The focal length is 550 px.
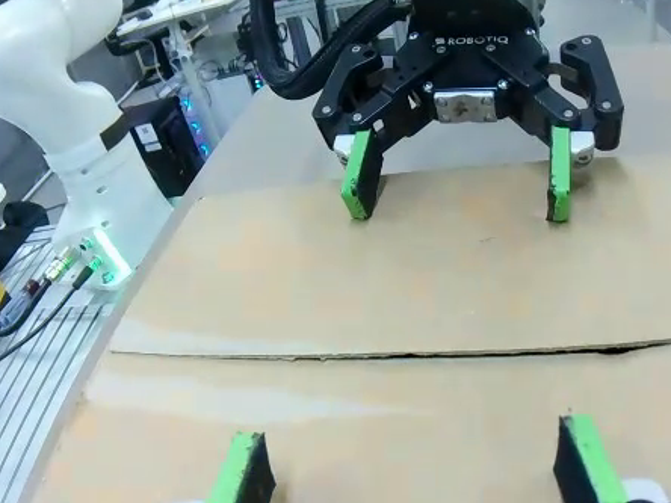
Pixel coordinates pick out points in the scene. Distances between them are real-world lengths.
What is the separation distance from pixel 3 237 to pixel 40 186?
239.5cm

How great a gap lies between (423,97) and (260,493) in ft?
0.68

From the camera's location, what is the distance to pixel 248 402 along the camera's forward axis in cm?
17.8

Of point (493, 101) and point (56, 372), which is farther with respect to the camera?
point (56, 372)

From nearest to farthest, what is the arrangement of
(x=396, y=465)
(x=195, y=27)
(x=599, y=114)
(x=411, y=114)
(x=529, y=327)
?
(x=396, y=465), (x=529, y=327), (x=599, y=114), (x=411, y=114), (x=195, y=27)

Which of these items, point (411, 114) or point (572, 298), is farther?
point (411, 114)

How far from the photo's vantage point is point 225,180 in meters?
0.56

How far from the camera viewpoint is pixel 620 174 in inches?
9.26

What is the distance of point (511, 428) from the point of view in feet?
0.46

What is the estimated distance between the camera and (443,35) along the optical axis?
27.2 cm

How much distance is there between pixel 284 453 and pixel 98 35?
0.63 metres

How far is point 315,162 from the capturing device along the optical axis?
21.21 inches

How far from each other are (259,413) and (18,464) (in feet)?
1.68

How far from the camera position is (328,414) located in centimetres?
15.9

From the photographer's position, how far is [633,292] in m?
0.18

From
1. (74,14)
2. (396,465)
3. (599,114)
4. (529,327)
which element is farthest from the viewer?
(74,14)

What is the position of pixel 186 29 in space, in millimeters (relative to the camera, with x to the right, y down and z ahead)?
(-626, -916, 2095)

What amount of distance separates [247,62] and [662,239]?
7.209 feet

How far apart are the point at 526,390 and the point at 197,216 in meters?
0.20

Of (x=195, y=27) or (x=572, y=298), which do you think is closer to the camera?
(x=572, y=298)

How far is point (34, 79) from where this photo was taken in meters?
0.51

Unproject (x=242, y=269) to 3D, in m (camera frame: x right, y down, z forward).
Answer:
(-0.043, 0.008, 0.250)

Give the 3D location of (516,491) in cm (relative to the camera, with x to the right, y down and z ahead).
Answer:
(4.5, 6.1, 12.5)
